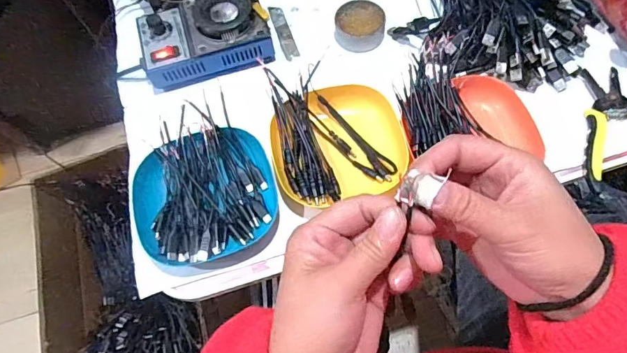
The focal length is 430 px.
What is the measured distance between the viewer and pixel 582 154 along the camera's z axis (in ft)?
1.459

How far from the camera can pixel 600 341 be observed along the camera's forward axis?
21.8 centimetres

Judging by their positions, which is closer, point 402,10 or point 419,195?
point 419,195

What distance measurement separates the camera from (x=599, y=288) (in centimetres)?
22.3

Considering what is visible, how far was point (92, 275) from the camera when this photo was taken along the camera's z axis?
84.7cm

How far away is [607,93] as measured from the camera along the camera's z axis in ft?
1.546

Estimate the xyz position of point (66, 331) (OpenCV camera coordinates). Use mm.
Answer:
(-390, 245, 720)

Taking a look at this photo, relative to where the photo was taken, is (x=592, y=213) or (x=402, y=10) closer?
(x=402, y=10)

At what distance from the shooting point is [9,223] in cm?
110.3

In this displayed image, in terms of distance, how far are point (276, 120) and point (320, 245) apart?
0.245 metres

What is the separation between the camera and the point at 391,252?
24.0 centimetres

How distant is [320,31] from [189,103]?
20.0 centimetres

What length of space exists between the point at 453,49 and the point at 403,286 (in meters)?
0.340

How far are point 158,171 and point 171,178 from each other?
15 millimetres

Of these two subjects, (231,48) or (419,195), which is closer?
(419,195)

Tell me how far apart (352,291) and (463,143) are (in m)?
0.106

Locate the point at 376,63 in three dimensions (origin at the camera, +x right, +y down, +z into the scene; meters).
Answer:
(0.080, -0.141, 0.531)

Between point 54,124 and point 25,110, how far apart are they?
5.7 centimetres

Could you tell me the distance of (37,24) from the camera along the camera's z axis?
0.754m

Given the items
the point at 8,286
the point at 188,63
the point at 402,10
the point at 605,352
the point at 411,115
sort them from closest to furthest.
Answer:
the point at 605,352 → the point at 411,115 → the point at 188,63 → the point at 402,10 → the point at 8,286

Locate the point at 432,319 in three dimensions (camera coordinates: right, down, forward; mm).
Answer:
(240, 286, 857)

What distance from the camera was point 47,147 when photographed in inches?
42.90

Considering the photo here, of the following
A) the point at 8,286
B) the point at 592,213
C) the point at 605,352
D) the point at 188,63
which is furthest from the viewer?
the point at 8,286
